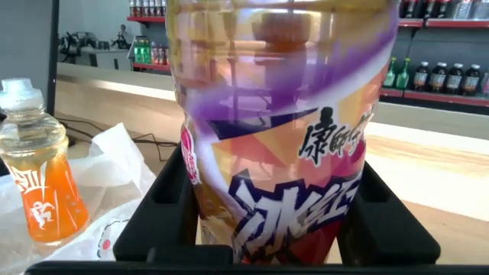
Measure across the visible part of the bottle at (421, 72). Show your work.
Physical size: about 19.3 cm
Opposite edges: (417, 91), (424, 61)
Size in the image = sqrt((424 - 417)^2 + (91 - 61)^2) = 31 px
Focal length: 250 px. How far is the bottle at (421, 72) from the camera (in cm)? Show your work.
Depth = focal length * physical size / size in the image = 250 * 19.3 / 31 = 155.6 cm
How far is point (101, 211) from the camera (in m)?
0.39
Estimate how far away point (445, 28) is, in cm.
154.5
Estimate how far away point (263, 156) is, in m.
0.06
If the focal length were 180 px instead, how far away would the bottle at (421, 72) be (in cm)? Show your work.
Depth = focal length * physical size / size in the image = 180 * 19.3 / 31 = 112.1 cm
